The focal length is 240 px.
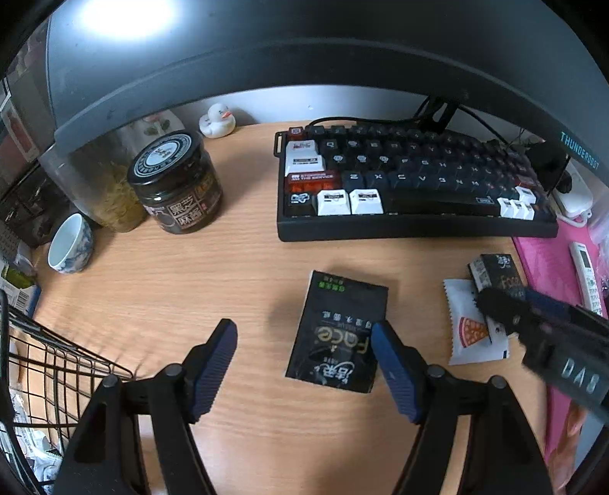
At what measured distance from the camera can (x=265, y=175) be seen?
0.21m

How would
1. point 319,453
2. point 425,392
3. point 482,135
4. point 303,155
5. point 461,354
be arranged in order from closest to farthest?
point 425,392, point 319,453, point 461,354, point 303,155, point 482,135

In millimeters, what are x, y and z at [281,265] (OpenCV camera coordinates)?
(-16, 12, 163)

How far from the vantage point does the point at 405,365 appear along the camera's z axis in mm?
76

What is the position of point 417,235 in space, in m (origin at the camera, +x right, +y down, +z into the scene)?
(0.087, -0.010, 0.167)

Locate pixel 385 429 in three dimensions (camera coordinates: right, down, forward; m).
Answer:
(0.049, 0.107, 0.104)

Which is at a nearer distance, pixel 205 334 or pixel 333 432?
pixel 333 432

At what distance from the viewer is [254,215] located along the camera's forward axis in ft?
0.61

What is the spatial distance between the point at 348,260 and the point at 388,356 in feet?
0.27

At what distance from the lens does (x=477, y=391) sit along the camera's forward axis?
57mm

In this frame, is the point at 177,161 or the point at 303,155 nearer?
the point at 177,161

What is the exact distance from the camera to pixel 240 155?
0.757ft

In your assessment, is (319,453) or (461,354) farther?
(461,354)

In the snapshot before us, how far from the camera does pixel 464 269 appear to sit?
15.5 centimetres

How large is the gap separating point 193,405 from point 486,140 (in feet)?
1.31

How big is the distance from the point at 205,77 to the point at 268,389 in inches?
6.02

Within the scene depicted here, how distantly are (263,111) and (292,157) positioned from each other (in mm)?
132

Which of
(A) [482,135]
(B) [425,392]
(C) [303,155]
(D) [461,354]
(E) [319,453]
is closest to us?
(B) [425,392]

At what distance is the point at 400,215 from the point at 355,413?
13.4cm

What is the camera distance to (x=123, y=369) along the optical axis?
0.12 m

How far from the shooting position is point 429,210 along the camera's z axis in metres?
0.16

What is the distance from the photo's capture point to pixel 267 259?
16.5cm

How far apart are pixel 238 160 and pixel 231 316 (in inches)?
6.24
